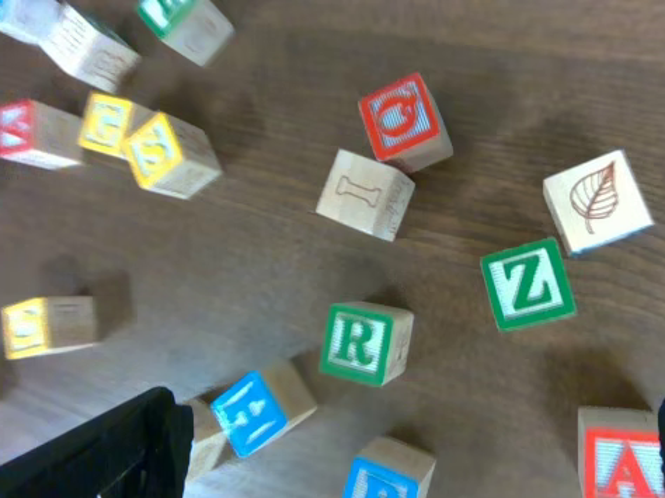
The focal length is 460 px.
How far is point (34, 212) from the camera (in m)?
0.301
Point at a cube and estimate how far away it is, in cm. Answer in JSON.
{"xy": [619, 465], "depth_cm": 16.2}
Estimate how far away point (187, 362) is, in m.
0.256
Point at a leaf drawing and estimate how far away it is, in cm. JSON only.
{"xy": [596, 201], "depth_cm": 17.0}
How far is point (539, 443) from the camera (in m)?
0.199
